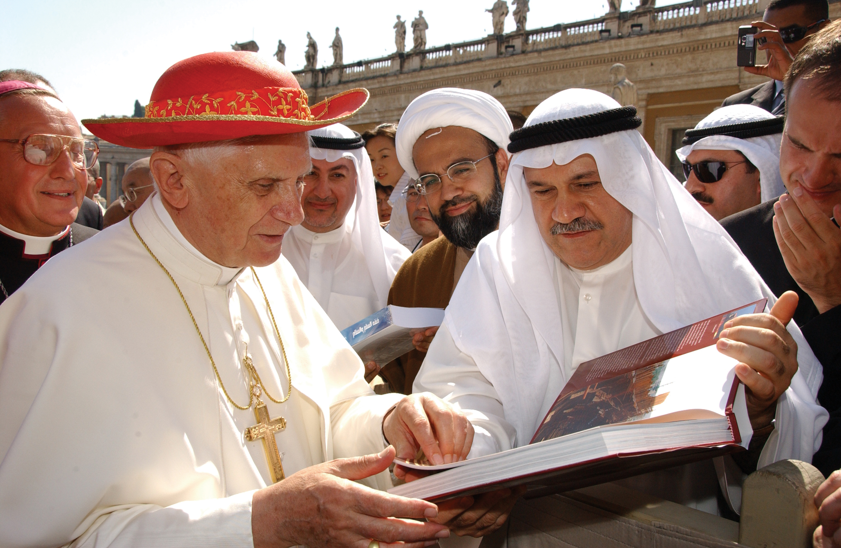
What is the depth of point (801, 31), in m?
1.849
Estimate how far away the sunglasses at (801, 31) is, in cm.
187.4
